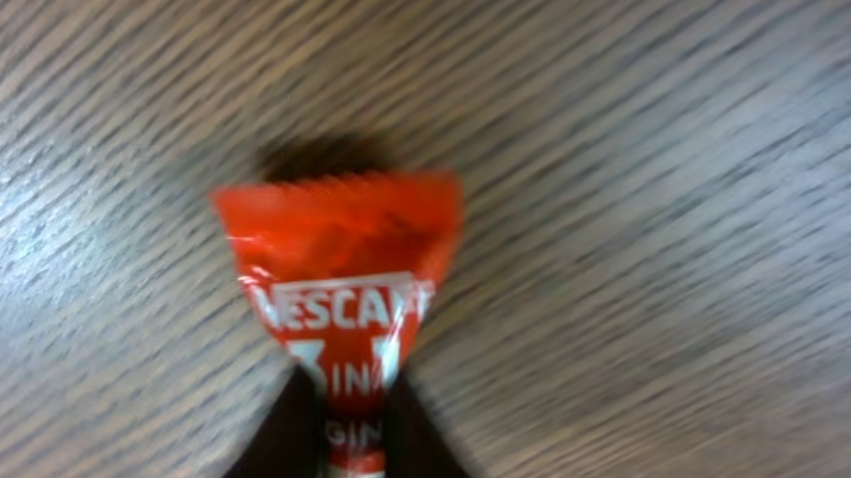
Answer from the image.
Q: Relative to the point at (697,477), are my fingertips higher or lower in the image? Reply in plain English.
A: The fingertips are higher in the image.
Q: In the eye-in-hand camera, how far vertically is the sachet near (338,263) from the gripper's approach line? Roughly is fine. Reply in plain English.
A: It's 28 mm up.
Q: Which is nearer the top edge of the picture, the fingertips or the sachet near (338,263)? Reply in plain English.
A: The sachet near (338,263) is closer to the top edge than the fingertips.
